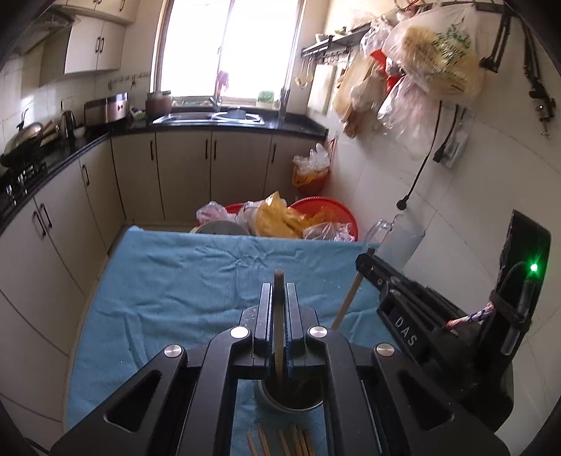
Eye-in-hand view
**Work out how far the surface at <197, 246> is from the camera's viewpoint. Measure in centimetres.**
45.6

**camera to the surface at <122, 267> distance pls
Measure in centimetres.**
36.2

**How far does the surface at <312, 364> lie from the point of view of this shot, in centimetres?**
6.4

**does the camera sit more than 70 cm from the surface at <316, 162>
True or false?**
True.

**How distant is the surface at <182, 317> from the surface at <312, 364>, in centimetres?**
32.4

